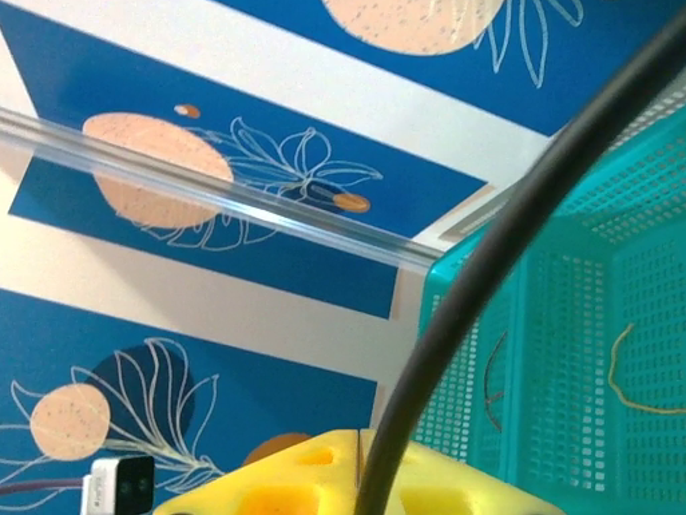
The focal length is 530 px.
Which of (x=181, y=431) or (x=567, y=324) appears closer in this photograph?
(x=567, y=324)

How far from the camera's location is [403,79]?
21.54 inches

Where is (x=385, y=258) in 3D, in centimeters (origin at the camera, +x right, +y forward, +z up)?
(7.6, 93.6, -0.3)

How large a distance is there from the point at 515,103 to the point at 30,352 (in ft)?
2.347

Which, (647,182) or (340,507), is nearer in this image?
(340,507)

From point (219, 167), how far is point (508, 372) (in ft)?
1.713

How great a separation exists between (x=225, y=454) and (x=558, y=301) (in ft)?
1.710

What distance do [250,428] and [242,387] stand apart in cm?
6.4

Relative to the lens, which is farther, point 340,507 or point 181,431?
point 181,431

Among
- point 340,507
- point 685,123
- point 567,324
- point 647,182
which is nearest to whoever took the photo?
point 340,507

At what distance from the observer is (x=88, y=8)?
54.9 centimetres

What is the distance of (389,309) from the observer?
3.015ft

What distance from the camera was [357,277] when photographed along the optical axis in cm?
91.9

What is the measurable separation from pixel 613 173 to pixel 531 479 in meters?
0.311

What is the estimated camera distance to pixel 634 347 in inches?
21.12

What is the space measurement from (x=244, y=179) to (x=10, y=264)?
36.0 centimetres

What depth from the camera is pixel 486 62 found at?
500mm

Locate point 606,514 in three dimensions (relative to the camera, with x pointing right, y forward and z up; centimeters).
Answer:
(24.7, 47.9, -24.1)

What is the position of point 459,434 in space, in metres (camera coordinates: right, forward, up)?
(0.172, 0.769, -0.262)

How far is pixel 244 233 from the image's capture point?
34.61 inches

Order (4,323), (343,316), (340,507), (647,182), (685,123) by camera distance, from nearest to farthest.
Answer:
(340,507)
(685,123)
(647,182)
(4,323)
(343,316)

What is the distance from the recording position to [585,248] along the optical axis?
1.971ft

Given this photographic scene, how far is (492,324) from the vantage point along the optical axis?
807mm
